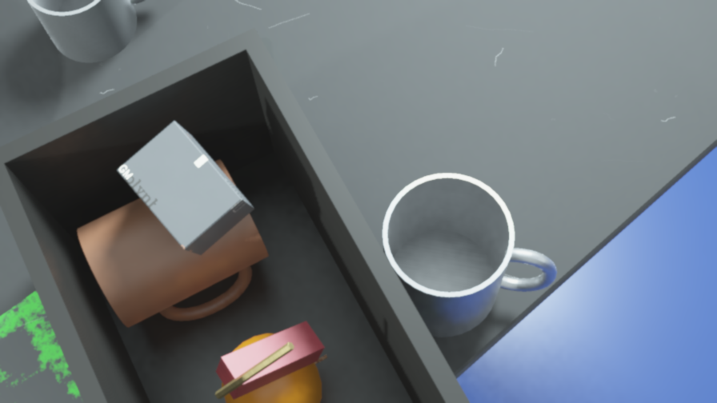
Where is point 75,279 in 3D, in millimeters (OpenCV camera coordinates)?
(-199, 55, 686)

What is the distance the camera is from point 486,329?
76.0 cm

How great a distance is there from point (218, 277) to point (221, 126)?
0.115 m

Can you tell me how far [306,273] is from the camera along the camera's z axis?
2.545 ft

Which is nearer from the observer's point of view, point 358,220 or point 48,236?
point 358,220

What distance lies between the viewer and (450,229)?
0.782 m

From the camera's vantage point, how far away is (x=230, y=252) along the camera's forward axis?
0.692 meters

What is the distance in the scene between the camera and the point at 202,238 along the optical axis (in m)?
0.645

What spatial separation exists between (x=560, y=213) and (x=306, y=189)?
0.214 meters

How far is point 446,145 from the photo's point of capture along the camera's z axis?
819 millimetres

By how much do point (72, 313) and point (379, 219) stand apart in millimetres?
277

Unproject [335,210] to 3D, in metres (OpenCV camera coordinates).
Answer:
(-0.015, 0.006, 0.623)

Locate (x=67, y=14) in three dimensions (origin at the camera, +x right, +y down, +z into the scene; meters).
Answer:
(-0.235, -0.151, 0.790)

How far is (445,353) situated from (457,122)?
0.198 metres

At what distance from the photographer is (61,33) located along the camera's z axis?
0.818 metres

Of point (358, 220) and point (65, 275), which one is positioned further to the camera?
point (65, 275)

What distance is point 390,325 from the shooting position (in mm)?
639

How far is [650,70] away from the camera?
839 mm

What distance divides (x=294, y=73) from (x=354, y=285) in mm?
218

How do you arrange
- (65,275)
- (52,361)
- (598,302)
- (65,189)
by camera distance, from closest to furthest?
(65,275)
(65,189)
(52,361)
(598,302)

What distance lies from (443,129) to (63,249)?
32.4 centimetres

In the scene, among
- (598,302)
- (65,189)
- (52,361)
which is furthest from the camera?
(598,302)

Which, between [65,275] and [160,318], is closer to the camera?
[65,275]
